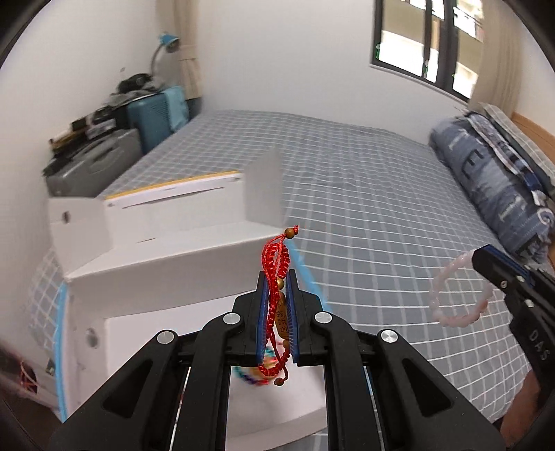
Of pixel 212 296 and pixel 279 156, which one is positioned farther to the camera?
pixel 212 296

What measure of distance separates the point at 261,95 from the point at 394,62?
2.723 feet

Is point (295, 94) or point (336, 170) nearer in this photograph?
point (336, 170)

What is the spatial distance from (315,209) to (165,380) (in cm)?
52.2

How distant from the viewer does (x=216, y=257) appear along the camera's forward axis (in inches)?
10.40

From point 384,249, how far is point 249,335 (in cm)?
44.8

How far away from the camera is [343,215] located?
0.53 meters

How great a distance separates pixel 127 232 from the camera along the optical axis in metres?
0.40

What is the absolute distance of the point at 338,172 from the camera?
722mm

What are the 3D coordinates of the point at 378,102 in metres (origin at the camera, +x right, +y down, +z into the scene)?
(0.566, -0.692, 0.926)

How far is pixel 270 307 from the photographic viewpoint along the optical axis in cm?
10.3

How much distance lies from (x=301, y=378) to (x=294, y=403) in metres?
0.04

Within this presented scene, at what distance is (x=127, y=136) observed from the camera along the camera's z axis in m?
0.68

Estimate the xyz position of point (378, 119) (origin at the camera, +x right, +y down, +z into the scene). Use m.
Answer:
(0.580, -0.614, 0.990)

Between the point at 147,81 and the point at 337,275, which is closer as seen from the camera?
the point at 337,275

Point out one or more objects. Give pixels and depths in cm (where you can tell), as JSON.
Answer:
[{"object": "white box", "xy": [173, 257], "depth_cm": 23.8}, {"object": "folded blue patterned quilt", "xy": [493, 180]}]

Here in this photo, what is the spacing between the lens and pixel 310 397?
219 mm

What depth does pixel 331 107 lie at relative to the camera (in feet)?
3.32
